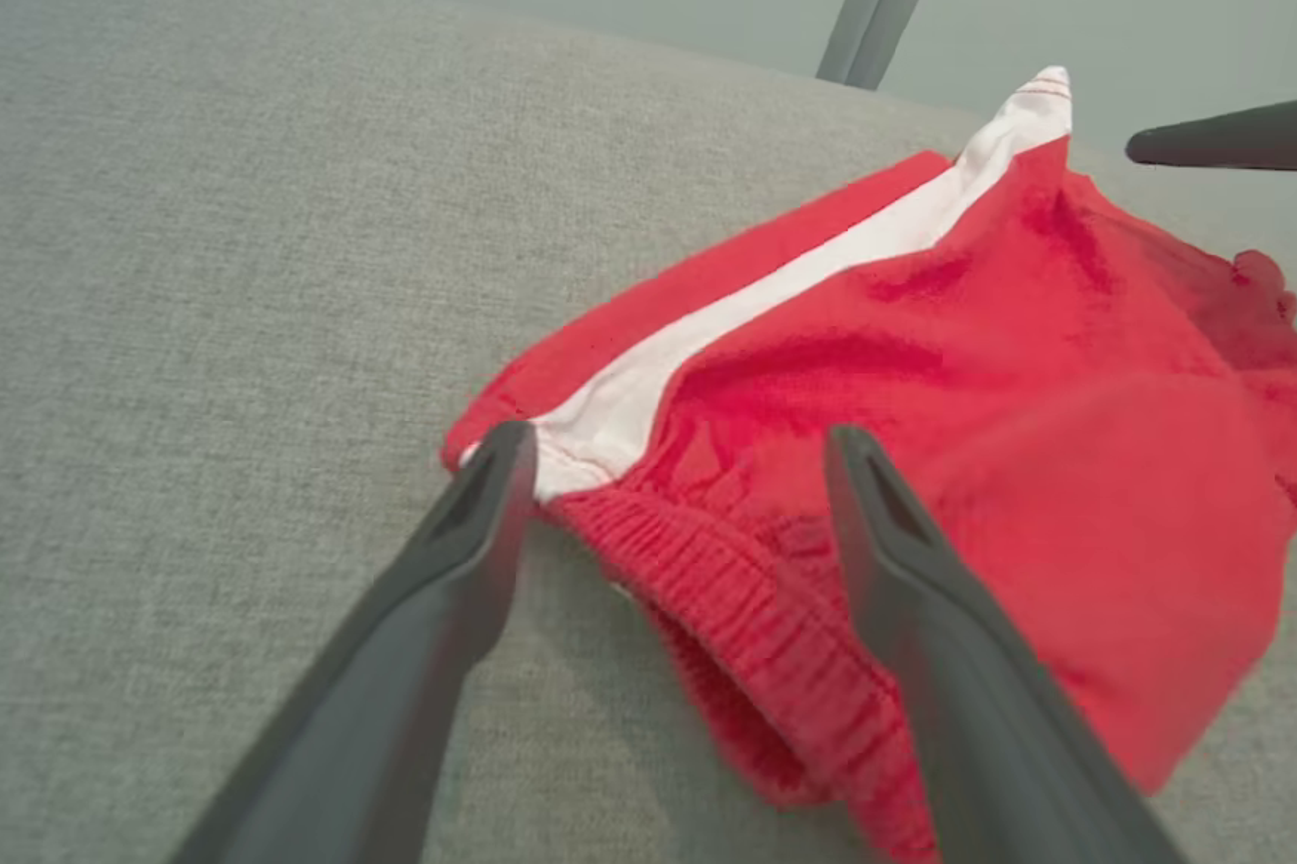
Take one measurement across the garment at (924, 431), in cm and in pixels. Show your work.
Actual size ≈ 17.0 cm
Edge pixels: (739, 236), (1204, 726)
Apparent size = √((1204 - 739)² + (726 - 236)²) = 676 px
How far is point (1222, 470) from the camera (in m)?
0.19
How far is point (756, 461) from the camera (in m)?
0.17
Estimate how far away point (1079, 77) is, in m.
0.71
